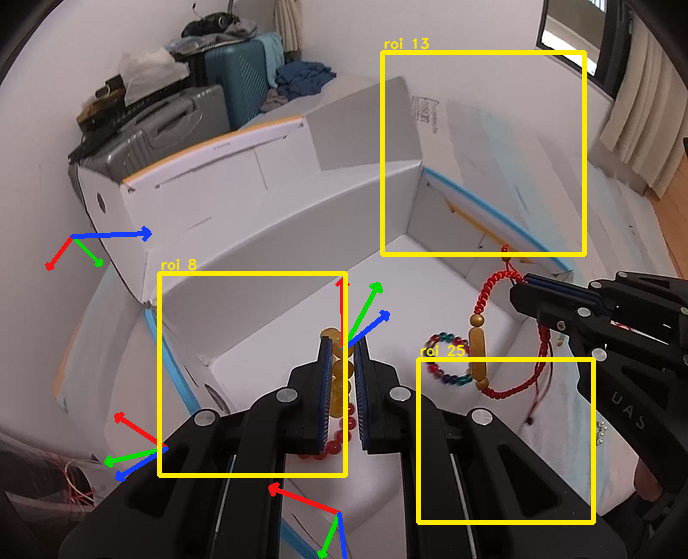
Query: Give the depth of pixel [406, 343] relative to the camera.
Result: ~0.281m
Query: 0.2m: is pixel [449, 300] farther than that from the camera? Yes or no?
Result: yes
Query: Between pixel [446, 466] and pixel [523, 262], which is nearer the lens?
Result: pixel [446, 466]
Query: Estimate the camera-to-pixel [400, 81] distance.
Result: ~0.257m
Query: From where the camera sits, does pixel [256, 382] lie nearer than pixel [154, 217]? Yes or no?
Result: yes
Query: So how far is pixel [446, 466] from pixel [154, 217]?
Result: ~0.424m
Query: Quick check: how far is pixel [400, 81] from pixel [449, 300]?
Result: ~0.292m
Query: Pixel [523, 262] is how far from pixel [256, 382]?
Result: ~0.325m
